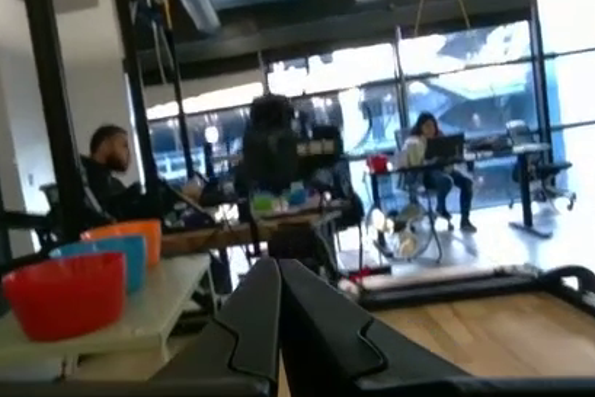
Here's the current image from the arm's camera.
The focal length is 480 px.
1. Grasp planning: width of the red bowl at (x=64, y=293)? Report lengths in centimeters. Just the number.
10.1
